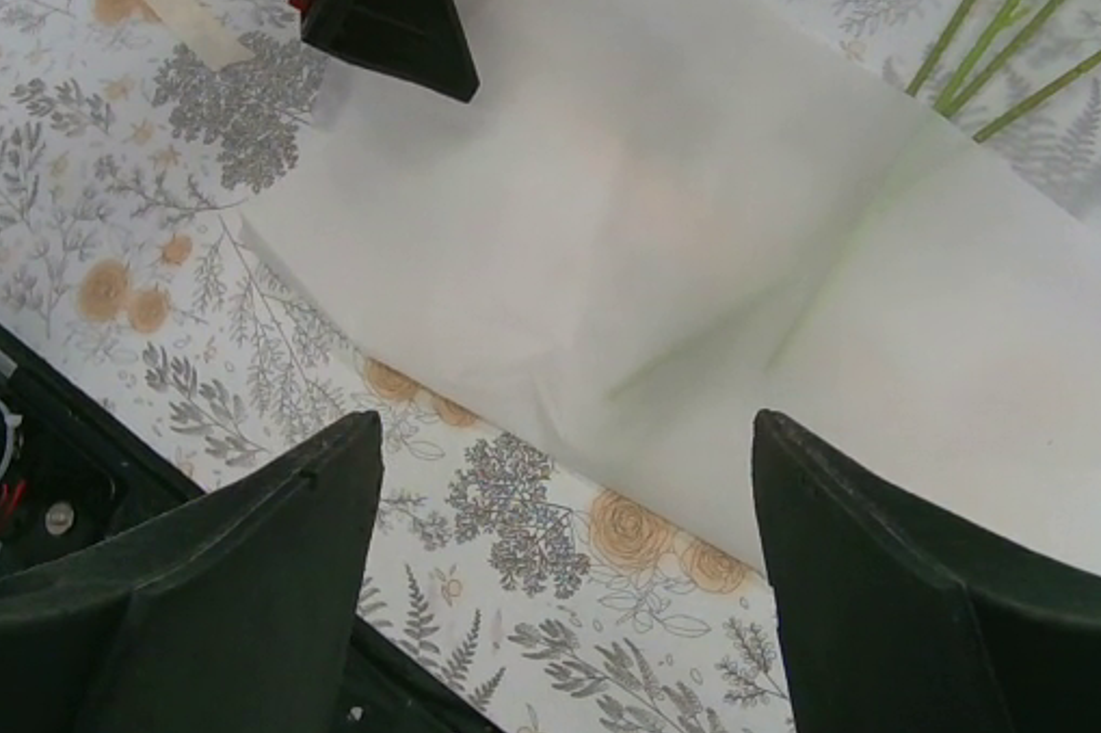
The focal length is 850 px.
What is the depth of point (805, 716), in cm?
11.4
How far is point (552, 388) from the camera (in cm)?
41.0
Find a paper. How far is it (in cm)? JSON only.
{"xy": [684, 225], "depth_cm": 41.2}
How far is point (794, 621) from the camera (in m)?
0.120
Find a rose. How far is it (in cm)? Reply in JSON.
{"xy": [630, 537], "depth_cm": 38.1}
